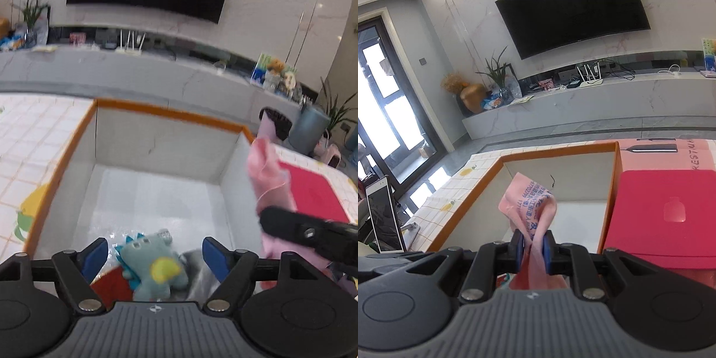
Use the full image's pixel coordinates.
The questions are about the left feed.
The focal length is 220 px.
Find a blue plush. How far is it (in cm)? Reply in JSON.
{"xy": [154, 269], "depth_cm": 19.5}
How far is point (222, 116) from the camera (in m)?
1.54
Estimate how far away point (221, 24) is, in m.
1.28
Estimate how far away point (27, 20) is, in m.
1.16
